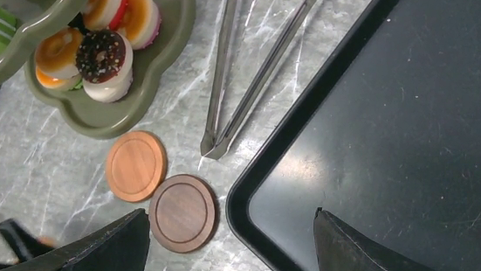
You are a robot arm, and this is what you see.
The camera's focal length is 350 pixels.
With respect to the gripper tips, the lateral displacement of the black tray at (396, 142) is 15 cm to the right.
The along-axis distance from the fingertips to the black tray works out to 15 cm.
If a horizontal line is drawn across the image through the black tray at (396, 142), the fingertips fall below it.
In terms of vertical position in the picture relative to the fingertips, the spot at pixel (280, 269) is further down.
